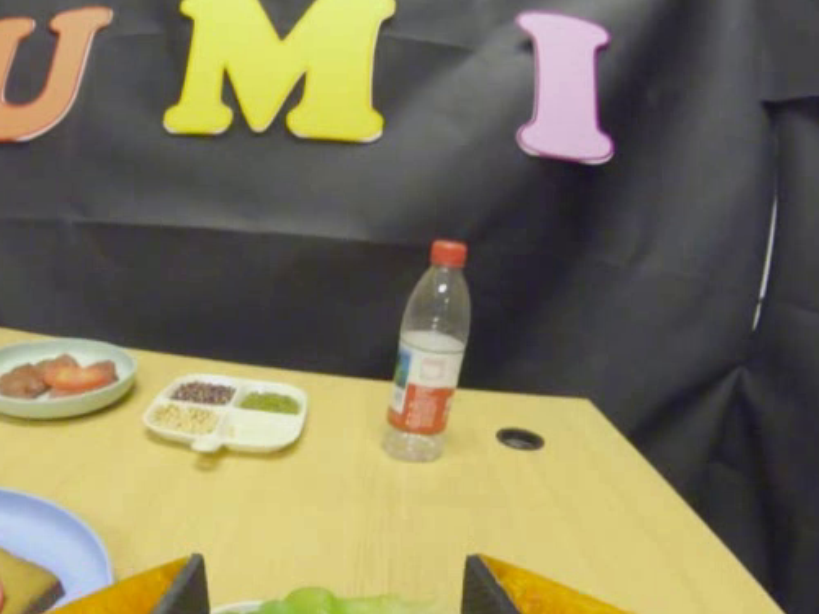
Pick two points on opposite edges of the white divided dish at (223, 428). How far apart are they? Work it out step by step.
True size ≈ 17.6 cm
Edge pixels: (144, 413), (306, 413)
Size in pixels = 306 − 144 = 162 px
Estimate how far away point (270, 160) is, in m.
0.784
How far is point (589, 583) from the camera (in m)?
0.308
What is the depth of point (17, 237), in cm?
78.9
